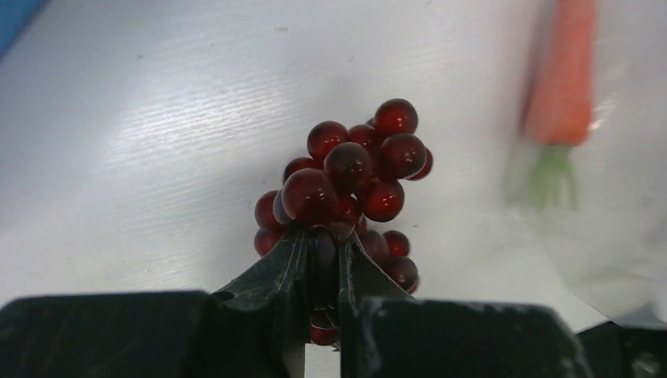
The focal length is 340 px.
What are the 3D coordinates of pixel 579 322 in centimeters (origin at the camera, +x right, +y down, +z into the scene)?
(22.4, 12.0, 31.4)

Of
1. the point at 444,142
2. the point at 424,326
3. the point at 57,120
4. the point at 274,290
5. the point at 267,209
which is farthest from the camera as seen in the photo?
the point at 444,142

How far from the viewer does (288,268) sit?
92 mm

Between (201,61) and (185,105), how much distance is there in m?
0.030

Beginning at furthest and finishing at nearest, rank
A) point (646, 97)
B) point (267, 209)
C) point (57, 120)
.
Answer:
point (646, 97) → point (57, 120) → point (267, 209)

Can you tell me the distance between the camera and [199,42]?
21.6 centimetres

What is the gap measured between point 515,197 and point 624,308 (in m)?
0.174

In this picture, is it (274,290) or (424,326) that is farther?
(274,290)

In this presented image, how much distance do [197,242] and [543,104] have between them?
11.06 inches

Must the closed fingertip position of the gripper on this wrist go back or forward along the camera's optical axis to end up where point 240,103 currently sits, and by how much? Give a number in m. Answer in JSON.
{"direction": "forward", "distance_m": 0.076}

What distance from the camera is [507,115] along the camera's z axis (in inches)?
10.64

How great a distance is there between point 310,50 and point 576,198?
257 millimetres

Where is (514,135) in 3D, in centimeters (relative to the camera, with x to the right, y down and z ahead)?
(14.3, -4.6, 27.4)

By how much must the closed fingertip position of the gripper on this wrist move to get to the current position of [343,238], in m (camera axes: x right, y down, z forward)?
(0.007, 0.000, -0.026)

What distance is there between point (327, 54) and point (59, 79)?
0.541 ft

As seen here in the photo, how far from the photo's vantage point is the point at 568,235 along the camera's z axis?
0.979 ft

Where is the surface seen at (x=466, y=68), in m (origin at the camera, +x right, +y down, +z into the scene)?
(0.097, -0.095, 0.258)

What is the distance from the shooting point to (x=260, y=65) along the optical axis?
0.740ft

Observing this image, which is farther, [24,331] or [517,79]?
[517,79]

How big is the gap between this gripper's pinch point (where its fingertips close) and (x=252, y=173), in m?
0.104

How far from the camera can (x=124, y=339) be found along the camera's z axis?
0.103ft

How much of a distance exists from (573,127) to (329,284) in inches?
10.50

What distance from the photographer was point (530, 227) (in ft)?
0.946

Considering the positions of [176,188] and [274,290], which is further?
[176,188]

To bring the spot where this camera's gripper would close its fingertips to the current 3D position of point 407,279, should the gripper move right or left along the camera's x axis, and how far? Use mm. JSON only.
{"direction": "right", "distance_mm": 36}

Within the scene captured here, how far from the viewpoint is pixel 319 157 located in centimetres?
15.8

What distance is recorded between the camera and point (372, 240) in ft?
0.507
